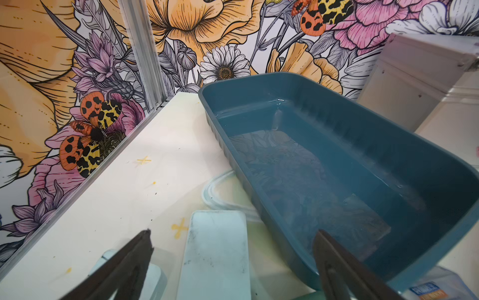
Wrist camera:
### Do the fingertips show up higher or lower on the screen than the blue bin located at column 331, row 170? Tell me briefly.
The fingertips are lower in the camera image.

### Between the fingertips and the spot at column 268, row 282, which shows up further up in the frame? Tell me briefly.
In the frame, the fingertips appear further up.

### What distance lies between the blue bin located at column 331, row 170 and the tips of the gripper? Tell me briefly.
Distance is 24.0 centimetres.

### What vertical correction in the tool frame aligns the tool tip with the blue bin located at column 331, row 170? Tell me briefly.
Shift 7.0 centimetres down.

